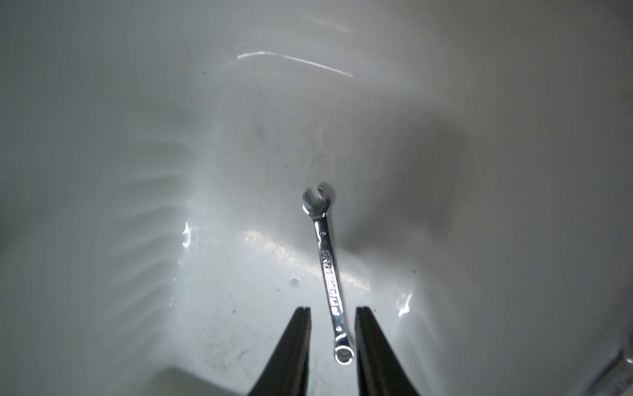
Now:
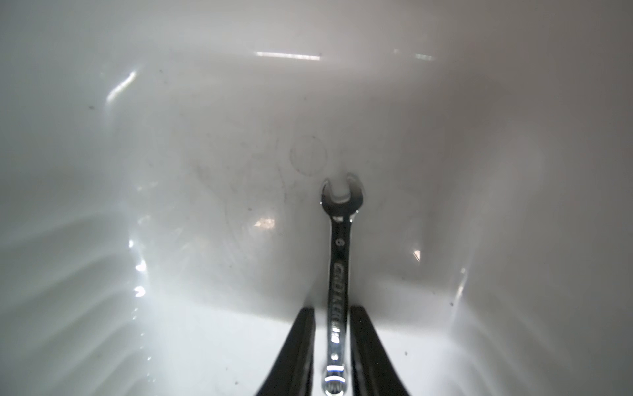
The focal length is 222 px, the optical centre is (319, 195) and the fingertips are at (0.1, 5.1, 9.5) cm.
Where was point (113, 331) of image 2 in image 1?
[168, 232]
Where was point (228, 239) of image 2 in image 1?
[264, 184]
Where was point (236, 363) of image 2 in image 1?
[239, 292]
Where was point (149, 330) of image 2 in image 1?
[186, 243]
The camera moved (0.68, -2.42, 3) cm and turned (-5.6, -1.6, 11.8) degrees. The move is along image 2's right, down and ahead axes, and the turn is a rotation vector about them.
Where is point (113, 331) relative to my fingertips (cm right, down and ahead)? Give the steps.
Same point in image 1: (168, 232)
Lens distortion: small
Without the rotation = (168, 232) rotated by (5.6, 1.6, -11.8) degrees = (188, 238)
Shift in y = 238 − 331 = -93 px
Pixels from centre = 238 − 195 = 43 px
Depth = (focal length × move down − pixels from centre × move ahead) ÷ shift = (222 × (-2.42) − 43 × 3) ÷ (-93) = (-537.24 − 129) ÷ (-93) = -666.24 ÷ (-93) = 7.2 cm
Right of the camera ≈ -6.7 cm
Down from the camera ≈ 4.1 cm
Offset = (right, down, depth) − fingertips = (-6.7, 4.1, 7.2) − (0.1, 5.1, 9.5) = (-6.8, -1.0, -2.3) cm
Would the fingertips close on that exact spot? no
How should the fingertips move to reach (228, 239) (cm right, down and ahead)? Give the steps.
Same point in image 1: (264, 184)
Lens distortion: small
Without the rotation = (264, 184) rotated by (5.6, 1.6, -11.8) degrees = (267, 173)
Shift in y = 173 − 239 = -66 px
Pixels from centre = 173 − 195 = -22 px
Depth = (focal length × move down − pixels from centre × move ahead) ÷ shift = (222 × (-2.42) − (-22) × 3) ÷ (-66) = (-537.24 − (-66)) ÷ (-66) = -471.24 ÷ (-66) = 7.1 cm
Right of the camera = (x − centre x) × depth ÷ focal length = (228 − 319) × 7.1 ÷ 222 = -2.9 cm
Down from the camera = (y − centre y) × depth ÷ focal length = (239 − 195) × 7.1 ÷ 222 = 1.4 cm
Offset = (right, down, depth) − fingertips = (-2.9, 1.4, 7.1) − (0.1, 5.1, 9.5) = (-3.0, -3.7, -2.4) cm
Would the fingertips close on that exact spot? no
